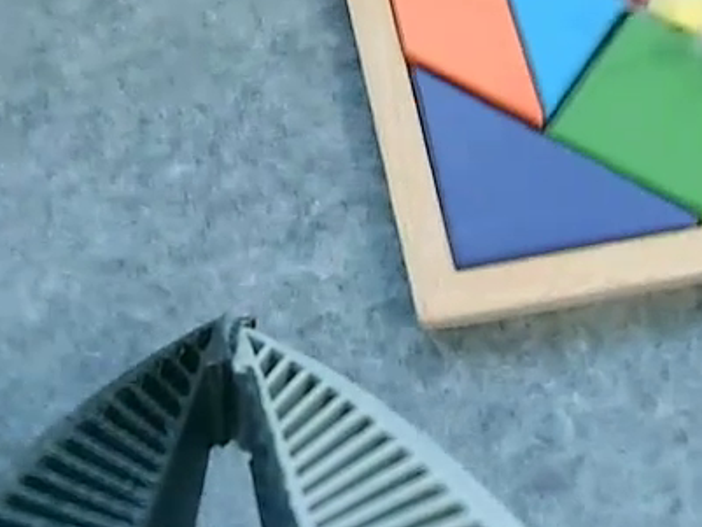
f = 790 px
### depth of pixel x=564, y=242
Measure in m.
It's roughly 0.163 m from the lens.

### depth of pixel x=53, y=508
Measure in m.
It's roughly 0.085 m from the lens.

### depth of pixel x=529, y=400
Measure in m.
It's roughly 0.164 m from the lens.

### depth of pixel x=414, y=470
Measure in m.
It's roughly 0.094 m from the lens.

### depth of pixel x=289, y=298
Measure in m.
It's roughly 0.175 m from the lens.

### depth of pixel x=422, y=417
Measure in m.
It's roughly 0.165 m from the lens.

